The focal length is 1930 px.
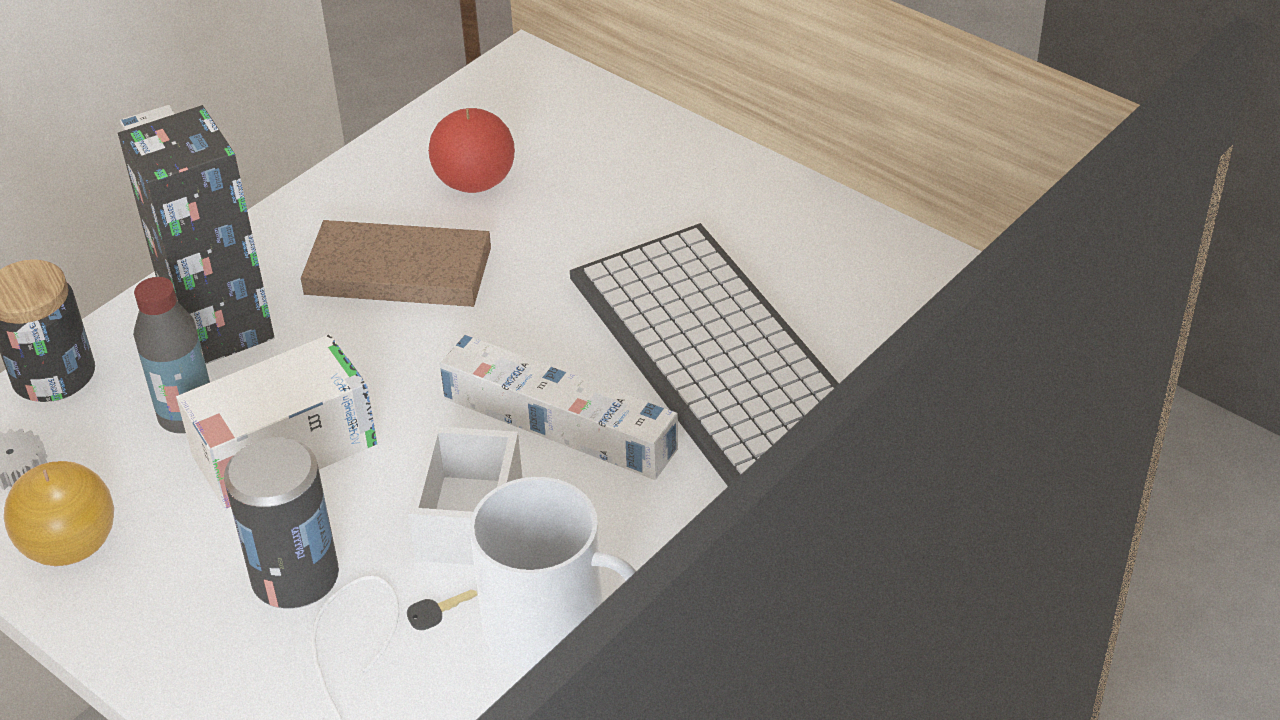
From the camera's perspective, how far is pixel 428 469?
1.454 metres

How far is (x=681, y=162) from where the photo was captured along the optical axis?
1.800 m

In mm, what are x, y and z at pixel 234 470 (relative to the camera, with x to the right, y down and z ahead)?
(-286, 78, 1364)

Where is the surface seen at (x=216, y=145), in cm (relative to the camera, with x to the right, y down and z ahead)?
(-33.1, -16.8, 150.9)

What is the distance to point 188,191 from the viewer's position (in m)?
1.503

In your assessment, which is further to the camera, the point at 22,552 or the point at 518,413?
the point at 518,413

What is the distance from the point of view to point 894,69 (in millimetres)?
1646

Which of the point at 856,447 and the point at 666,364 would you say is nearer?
the point at 856,447

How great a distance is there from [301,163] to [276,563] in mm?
1016

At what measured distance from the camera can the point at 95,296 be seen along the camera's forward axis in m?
2.150

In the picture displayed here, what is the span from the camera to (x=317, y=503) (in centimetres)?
137.7

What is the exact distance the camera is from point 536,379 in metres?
1.537

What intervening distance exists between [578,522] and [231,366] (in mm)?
395

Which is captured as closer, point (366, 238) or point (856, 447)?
point (856, 447)

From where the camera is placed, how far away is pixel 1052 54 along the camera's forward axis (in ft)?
8.640

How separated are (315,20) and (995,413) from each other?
1.171 m

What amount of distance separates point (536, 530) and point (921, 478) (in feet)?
0.974
